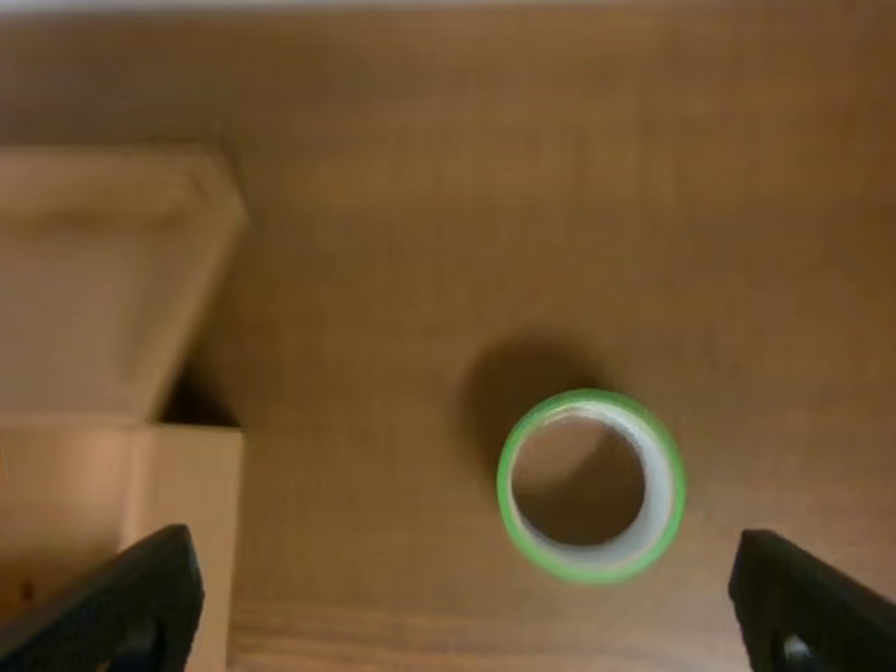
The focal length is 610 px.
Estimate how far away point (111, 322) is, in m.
0.293
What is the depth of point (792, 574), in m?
0.079
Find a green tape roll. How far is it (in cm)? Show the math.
Location: (607, 562)
Edges: (590, 391), (590, 583)
Size in pixels = 583 - 391 = 192 px
Real size: about 9.5 cm
Depth = focal length * real size / size in pixels = 610 * 9.5 / 192 = 30.2 cm
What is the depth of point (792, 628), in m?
0.079
